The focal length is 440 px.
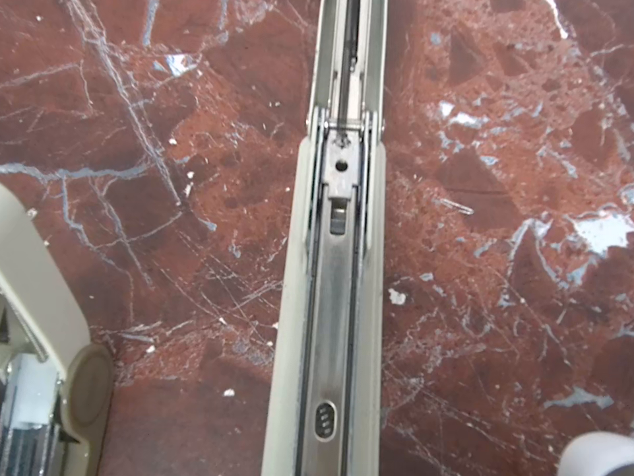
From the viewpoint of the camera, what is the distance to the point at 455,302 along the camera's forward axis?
154 millimetres

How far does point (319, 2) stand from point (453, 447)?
0.171 metres

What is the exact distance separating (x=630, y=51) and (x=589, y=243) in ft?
0.263

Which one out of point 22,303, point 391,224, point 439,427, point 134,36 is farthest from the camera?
point 134,36

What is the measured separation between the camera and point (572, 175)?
168mm

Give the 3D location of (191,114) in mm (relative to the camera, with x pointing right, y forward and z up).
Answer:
(-50, 179, 45)

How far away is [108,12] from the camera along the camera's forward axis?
0.195 m

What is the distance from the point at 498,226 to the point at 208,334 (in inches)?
4.32

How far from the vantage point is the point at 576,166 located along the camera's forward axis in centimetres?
16.9

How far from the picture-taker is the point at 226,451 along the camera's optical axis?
140mm

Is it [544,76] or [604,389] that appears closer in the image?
[604,389]

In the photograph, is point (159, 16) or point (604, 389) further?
point (159, 16)

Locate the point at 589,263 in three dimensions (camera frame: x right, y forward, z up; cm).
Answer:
(9.6, 15.8, -0.9)

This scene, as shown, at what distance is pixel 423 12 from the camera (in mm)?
192

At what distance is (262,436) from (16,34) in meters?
0.185

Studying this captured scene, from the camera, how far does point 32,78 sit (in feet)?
0.611

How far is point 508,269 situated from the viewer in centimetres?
15.7

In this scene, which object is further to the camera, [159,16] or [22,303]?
[159,16]

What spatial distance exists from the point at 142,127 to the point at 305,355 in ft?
0.377

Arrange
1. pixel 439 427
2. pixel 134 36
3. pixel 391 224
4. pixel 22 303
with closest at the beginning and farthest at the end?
pixel 22 303
pixel 439 427
pixel 391 224
pixel 134 36

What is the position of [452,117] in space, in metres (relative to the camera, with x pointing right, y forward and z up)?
(0.052, 0.177, 0.043)

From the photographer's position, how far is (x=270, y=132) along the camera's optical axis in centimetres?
17.6

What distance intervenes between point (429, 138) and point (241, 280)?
8.7cm
